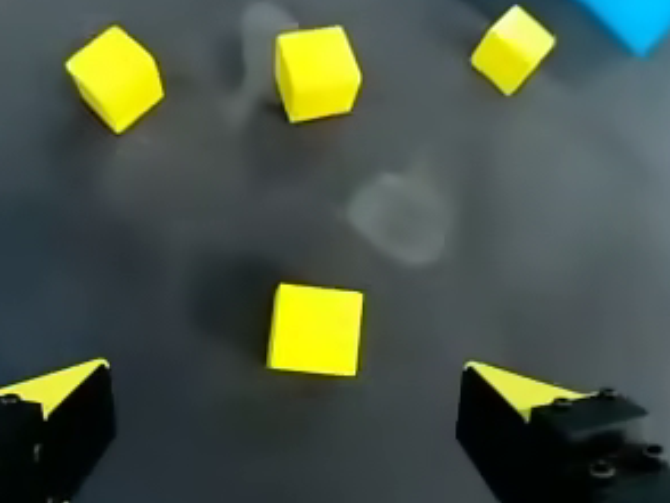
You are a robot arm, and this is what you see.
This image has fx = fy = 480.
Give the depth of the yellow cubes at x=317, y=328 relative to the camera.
Around 6.5 in.
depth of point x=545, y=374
Around 8.3 in.
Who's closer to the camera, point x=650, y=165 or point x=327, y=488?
Point x=327, y=488.
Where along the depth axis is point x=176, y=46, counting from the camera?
Around 8.4 in.
